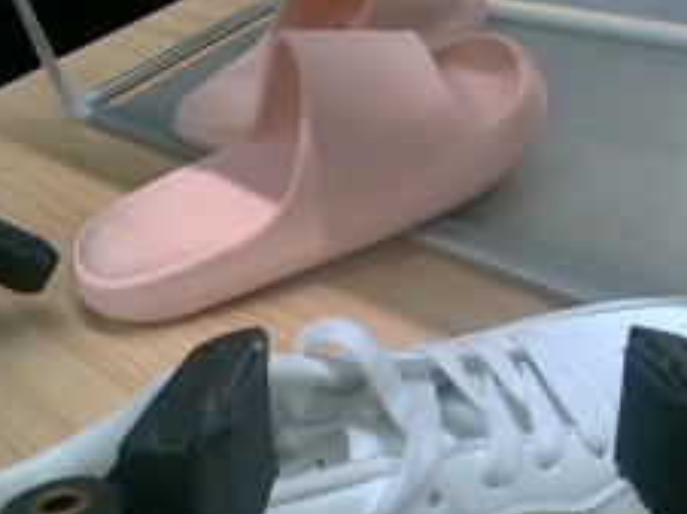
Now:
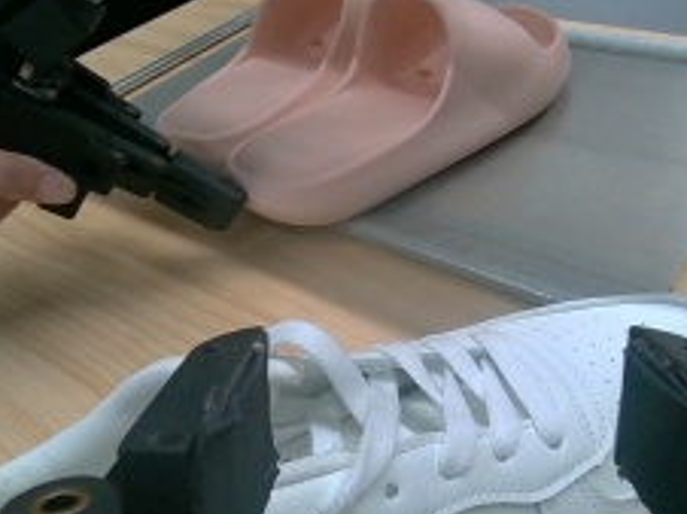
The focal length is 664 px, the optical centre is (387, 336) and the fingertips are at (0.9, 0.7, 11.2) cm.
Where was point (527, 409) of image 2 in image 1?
[570, 414]
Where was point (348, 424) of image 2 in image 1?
[384, 426]
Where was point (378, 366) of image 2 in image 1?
[417, 367]
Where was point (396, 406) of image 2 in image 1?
[437, 409]
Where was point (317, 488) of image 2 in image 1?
[360, 495]
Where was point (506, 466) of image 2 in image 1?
[549, 475]
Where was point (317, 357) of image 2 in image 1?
[356, 357]
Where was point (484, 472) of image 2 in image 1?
[528, 481]
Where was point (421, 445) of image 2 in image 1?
[464, 451]
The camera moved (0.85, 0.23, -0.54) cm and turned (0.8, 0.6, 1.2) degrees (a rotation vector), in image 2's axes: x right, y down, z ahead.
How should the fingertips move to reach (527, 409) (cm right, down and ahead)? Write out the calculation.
Same point in image 1: (570, 414)
Lens distortion: small
Corrected for the turn = (570, 414) rotated by (-0.8, -0.6, -1.2) degrees = (565, 419)
Shift in x = 565 - 527 = 38 px
Pixels from centre = 565 - 387 = 178 px
Depth = (focal length * move right - pixels from centre * move ahead) / shift = (664 * 0.85 - 178 * (-0.54)) / 38 = (564.4 - (-96.12)) / 38 = 660.52 / 38 = 17.4 cm
Right of the camera = (x - centre x) * depth / focal length = (527 - 387) * 17.4 / 664 = 3.7 cm
Down from the camera = (y - centre y) * depth / focal length = (409 - 336) * 17.4 / 664 = 1.9 cm
Offset = (right, down, depth) - fingertips = (3.7, 1.9, 17.4) - (0.9, 0.7, 11.2) = (2.8, 1.2, 6.2) cm
Between the fingers? no
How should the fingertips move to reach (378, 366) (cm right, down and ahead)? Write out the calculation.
Same point in image 1: (417, 367)
Lens distortion: small
Corrected for the turn = (417, 367) rotated by (-0.8, -0.6, -1.2) degrees = (411, 376)
Shift in x = 411 - 378 = 33 px
Pixels from centre = 411 - 387 = 24 px
Depth = (focal length * move right - pixels from centre * move ahead) / shift = (664 * 0.85 - 24 * (-0.54)) / 33 = (564.4 - (-12.96)) / 33 = 577.36 / 33 = 17.5 cm
Right of the camera = (x - centre x) * depth / focal length = (378 - 387) * 17.5 / 664 = -0.2 cm
Down from the camera = (y - centre y) * depth / focal length = (366 - 336) * 17.5 / 664 = 0.8 cm
Offset = (right, down, depth) - fingertips = (-0.2, 0.8, 17.5) - (0.9, 0.7, 11.2) = (-1.1, 0.1, 6.3) cm
Between the fingers? no
